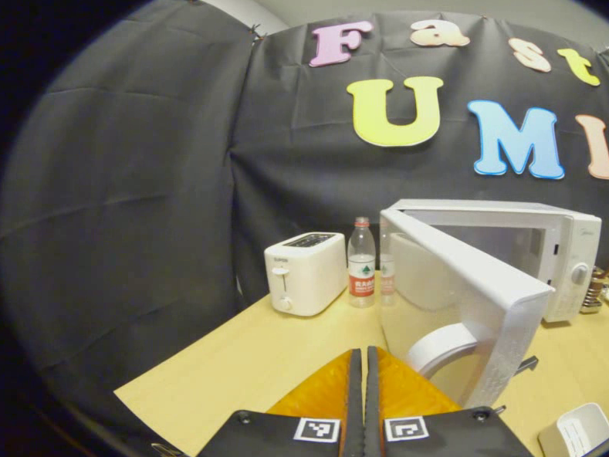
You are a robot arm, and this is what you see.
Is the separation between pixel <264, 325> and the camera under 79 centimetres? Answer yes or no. yes
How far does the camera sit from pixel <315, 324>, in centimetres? 51.9
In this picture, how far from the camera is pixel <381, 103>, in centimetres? 74.2
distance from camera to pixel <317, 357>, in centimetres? 39.8
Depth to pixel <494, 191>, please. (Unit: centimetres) 63.0
